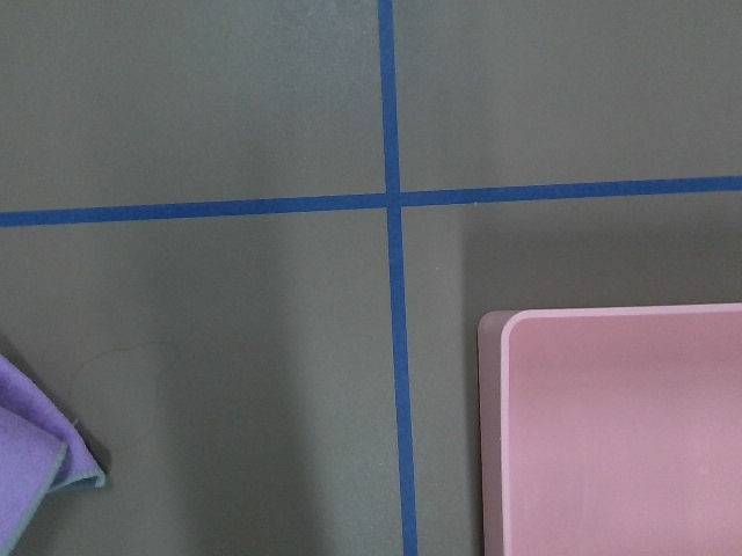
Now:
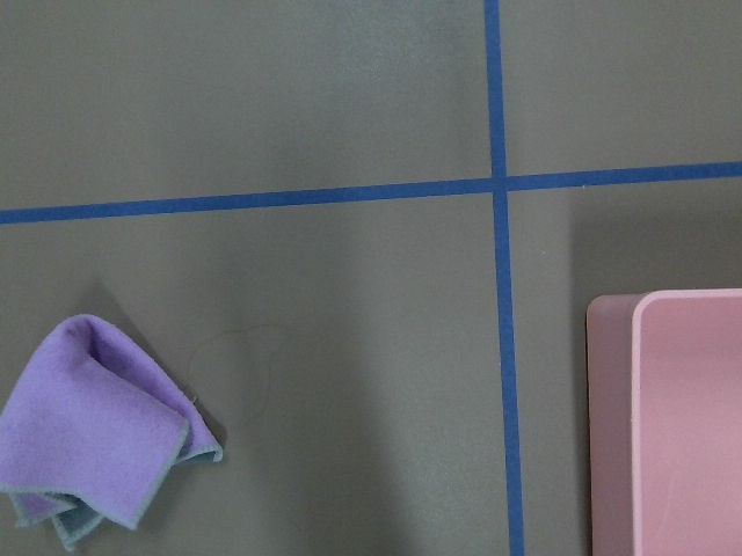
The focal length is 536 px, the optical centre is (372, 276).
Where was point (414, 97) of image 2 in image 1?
[308, 111]
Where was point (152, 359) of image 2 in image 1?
[30, 379]
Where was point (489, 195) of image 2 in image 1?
[383, 210]
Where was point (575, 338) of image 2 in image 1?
[468, 354]
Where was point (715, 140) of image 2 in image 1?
[600, 161]
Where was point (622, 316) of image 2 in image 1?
[498, 335]
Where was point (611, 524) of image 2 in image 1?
[493, 540]
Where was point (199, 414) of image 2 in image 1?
[81, 436]
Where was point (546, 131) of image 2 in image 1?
[439, 148]
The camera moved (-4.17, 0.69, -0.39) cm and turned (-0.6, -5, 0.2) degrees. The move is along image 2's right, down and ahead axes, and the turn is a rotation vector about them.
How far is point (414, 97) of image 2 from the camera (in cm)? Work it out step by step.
Same point in image 1: (308, 111)
Lens distortion: small
With the camera's turn undone = (308, 111) rotated by (0.6, 5, -0.2) degrees = (354, 106)
Parallax in x = 354 - 414 = -60 px
Pixels from centre = 354 - 372 = -18 px
Depth = (focal length × move right - pixels from centre × move ahead) / parallax = (536 × (-4.17) - (-18) × (-0.39)) / (-60) = (-2235.12 - 7.02) / (-60) = -2242.14 / (-60) = 37.4 cm
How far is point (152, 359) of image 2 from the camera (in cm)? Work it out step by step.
Same point in image 1: (30, 379)
Lens distortion: small
With the camera's turn undone = (30, 379) rotated by (0.6, 5, -0.2) degrees = (93, 369)
Parallax in x = 93 - 152 = -59 px
Pixels from centre = 93 - 372 = -279 px
Depth = (focal length × move right - pixels from centre × move ahead) / parallax = (536 × (-4.17) - (-279) × (-0.39)) / (-59) = (-2235.12 - 108.81) / (-59) = -2343.93 / (-59) = 39.7 cm
